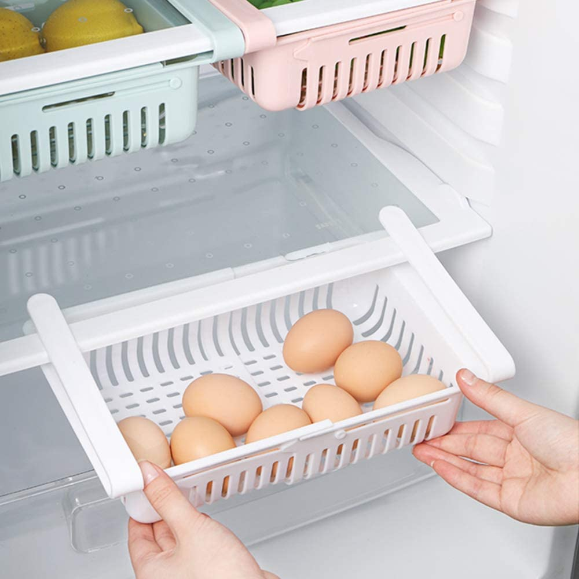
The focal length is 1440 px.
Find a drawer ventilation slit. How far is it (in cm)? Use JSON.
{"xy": [108, 135], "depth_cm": 101.9}
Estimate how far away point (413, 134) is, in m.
1.190
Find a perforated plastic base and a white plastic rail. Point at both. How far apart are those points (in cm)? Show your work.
Perforated plastic base: pixel (276, 383), depth ≈ 108.7 cm
White plastic rail: pixel (83, 399), depth ≈ 95.8 cm
Gap in the image plane ≈ 12.7 cm
Depth gap = 108.7 - 95.8 = 12.9 cm
Total distance = √(gap in the image plane² + depth gap²) = √(12.7² + 12.9²) = 18.1 cm
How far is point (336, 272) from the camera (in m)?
1.065
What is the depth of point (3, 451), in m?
1.163
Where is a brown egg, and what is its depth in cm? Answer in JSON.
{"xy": [223, 401], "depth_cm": 102.6}
